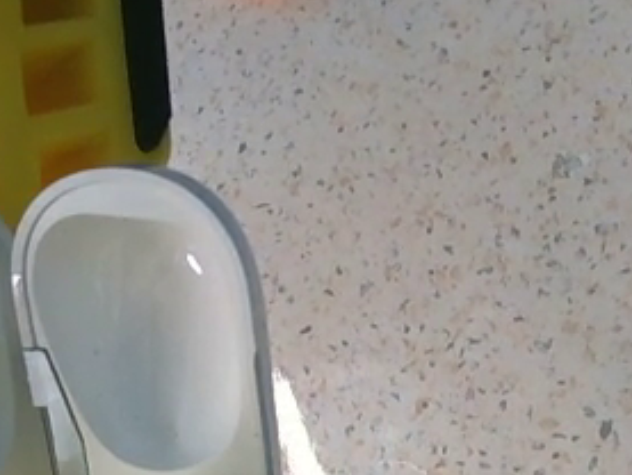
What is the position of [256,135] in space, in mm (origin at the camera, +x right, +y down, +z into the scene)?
(-21, -36, 318)

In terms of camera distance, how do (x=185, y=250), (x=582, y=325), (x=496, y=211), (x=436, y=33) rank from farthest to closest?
(x=436, y=33) > (x=496, y=211) > (x=582, y=325) > (x=185, y=250)

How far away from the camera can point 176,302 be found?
3.13 inches

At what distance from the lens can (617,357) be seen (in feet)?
0.774

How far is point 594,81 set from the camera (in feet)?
0.841

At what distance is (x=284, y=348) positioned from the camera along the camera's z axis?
0.291 metres

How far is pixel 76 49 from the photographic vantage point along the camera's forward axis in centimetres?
11.1

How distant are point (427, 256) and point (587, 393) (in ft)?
0.201

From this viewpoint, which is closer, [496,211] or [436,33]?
[496,211]

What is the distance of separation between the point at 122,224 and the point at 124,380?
0.053ft

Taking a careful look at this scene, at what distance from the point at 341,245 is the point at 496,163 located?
0.056m

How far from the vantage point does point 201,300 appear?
7.8 centimetres

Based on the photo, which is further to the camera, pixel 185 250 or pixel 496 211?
pixel 496 211

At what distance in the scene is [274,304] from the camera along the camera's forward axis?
29.7 cm

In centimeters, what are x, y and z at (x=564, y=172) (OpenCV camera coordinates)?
(6.9, -1.8, 25.5)

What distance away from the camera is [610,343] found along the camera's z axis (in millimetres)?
238

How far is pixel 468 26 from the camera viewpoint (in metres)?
0.282

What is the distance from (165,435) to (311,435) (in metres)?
0.198

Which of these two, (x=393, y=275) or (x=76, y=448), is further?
(x=393, y=275)

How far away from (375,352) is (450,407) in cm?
2.9

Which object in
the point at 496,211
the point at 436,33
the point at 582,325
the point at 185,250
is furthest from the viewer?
the point at 436,33

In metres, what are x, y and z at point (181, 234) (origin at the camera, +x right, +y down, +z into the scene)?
(-0.012, 0.000, 0.077)

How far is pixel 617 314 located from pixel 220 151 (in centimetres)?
15.2
